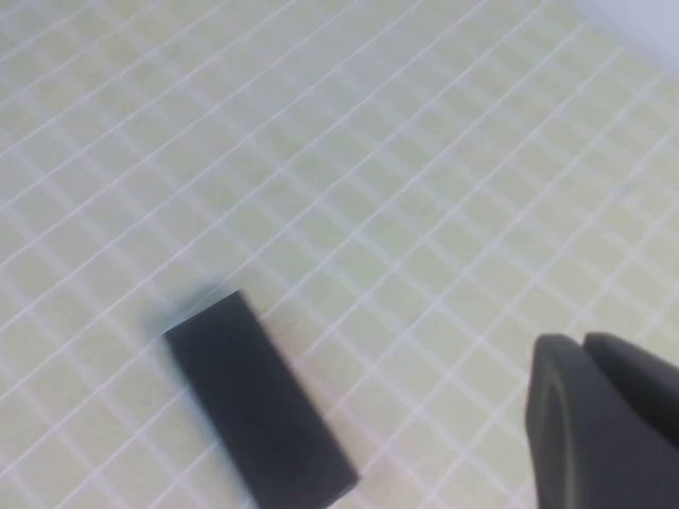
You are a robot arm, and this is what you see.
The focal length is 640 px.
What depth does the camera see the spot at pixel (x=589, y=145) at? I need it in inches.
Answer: ~24.7 in
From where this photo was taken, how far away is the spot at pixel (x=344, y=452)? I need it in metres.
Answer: ~0.455 m
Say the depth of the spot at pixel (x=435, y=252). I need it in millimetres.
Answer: ~574 mm
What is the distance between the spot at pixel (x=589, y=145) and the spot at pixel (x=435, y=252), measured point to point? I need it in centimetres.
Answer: ~19.6 cm
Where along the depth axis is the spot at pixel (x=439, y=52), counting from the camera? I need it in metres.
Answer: ~0.674 m
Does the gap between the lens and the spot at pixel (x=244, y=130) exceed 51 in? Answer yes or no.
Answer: no
